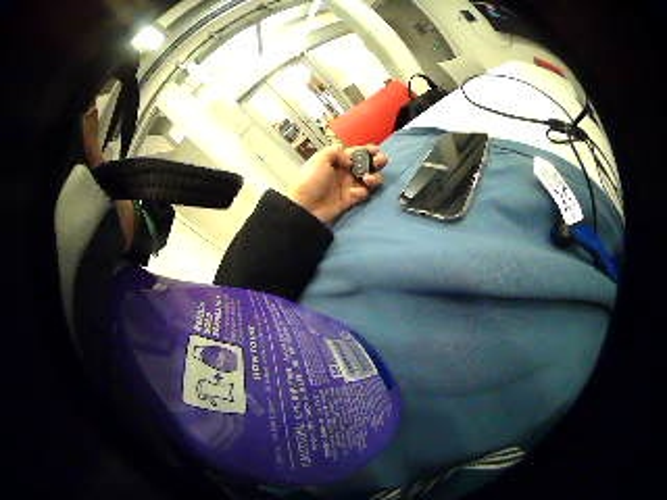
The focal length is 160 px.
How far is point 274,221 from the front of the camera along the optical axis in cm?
15.3

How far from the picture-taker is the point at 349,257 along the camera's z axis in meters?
0.145

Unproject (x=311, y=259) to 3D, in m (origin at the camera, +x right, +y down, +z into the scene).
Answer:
(-0.029, 0.020, 0.169)

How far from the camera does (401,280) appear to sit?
104 mm

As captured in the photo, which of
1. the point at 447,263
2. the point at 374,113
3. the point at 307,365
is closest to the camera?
the point at 307,365

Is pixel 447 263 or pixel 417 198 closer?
pixel 447 263

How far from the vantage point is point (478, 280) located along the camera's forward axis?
0.224 feet

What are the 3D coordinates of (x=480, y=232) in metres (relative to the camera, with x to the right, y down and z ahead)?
(0.100, -0.006, 0.087)

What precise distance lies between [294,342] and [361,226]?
0.135 metres

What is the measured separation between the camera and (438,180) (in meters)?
0.136

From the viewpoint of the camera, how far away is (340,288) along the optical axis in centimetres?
14.0

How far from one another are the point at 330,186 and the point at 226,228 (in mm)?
639

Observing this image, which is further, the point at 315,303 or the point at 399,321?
the point at 315,303

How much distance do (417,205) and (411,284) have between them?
7.8 centimetres

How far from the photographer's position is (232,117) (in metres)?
0.490

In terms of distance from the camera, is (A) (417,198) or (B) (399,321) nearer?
(B) (399,321)

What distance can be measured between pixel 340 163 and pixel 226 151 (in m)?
0.662

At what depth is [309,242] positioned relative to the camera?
0.542 ft

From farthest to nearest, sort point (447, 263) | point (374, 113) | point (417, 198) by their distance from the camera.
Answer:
1. point (374, 113)
2. point (417, 198)
3. point (447, 263)

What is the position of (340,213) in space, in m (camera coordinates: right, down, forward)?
(0.003, -0.038, 0.219)

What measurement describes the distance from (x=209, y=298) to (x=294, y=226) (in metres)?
0.107

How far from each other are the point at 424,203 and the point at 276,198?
148 mm

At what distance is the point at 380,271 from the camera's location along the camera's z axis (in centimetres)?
11.7
